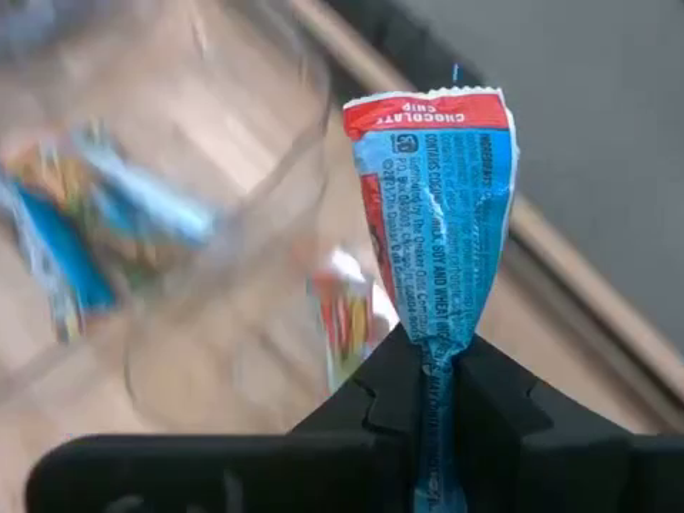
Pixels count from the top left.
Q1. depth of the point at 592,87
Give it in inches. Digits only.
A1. 50.0

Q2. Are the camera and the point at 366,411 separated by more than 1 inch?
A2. Yes

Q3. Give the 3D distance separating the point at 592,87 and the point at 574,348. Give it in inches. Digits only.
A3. 49.3

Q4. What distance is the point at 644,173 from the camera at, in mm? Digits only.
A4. 1206

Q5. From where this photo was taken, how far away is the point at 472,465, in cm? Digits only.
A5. 7.6

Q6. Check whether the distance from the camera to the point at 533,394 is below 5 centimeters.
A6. No

